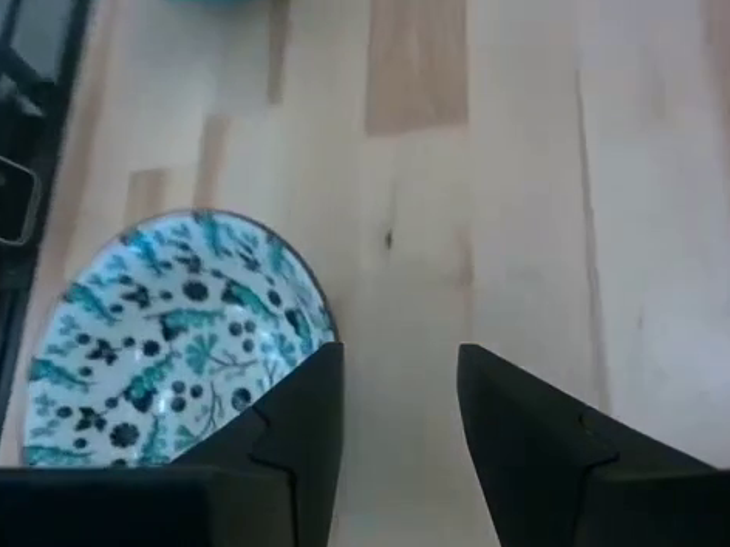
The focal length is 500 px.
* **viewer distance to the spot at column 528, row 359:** 7.0 in
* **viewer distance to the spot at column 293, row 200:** 8.9 in
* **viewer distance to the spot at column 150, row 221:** 6.9 in
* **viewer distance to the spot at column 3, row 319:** 10.3 in
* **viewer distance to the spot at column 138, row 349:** 7.9 in
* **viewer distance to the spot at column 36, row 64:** 12.0 in
